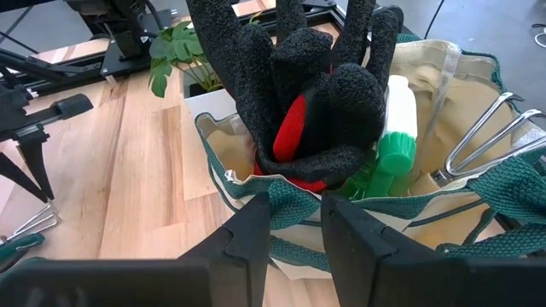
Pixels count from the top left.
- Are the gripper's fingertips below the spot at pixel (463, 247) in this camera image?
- No.
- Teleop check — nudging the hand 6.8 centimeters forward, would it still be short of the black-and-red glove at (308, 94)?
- No.
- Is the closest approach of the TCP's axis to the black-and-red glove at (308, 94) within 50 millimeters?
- Yes.
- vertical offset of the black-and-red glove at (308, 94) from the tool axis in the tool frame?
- Up by 3.7 centimeters.
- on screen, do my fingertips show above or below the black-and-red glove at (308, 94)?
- Below.
